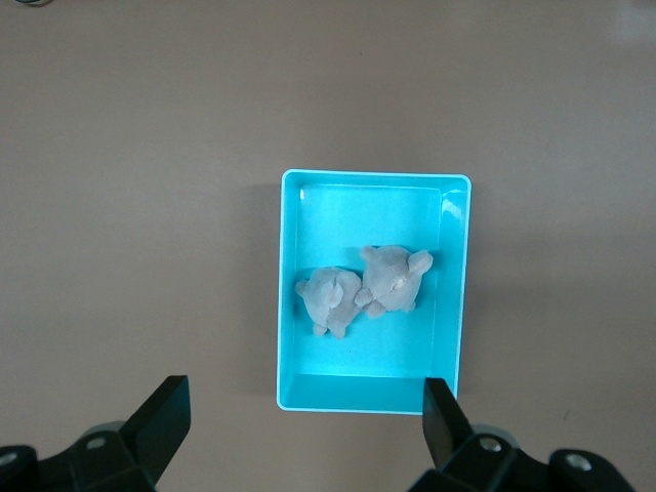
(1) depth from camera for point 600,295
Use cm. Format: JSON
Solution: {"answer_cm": 62.3}
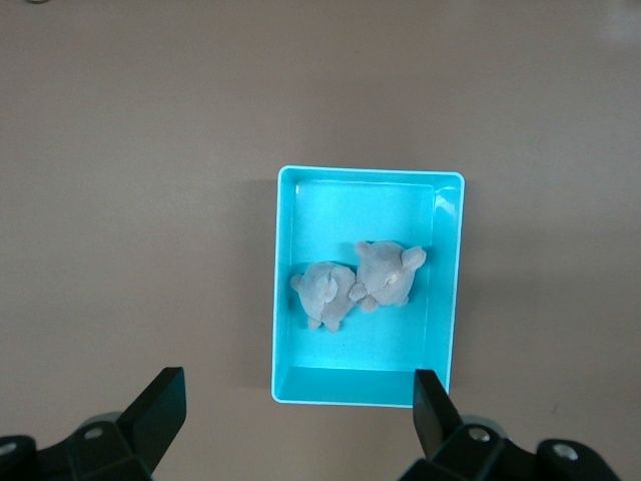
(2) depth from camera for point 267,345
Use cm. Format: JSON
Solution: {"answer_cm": 63.0}
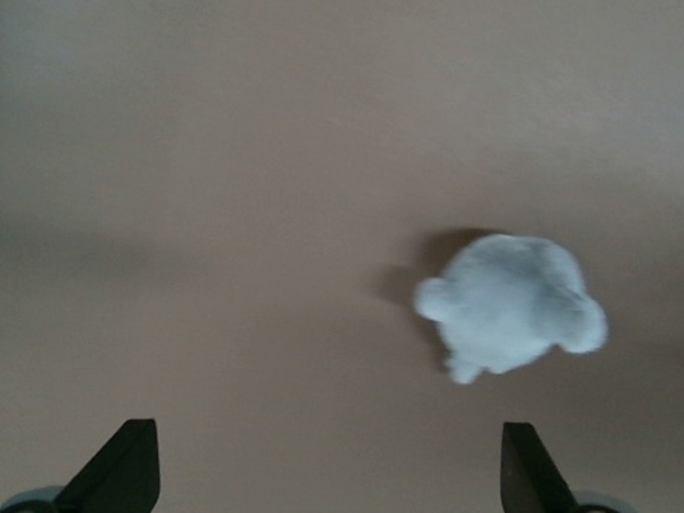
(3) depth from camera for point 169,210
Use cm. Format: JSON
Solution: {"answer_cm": 36.8}
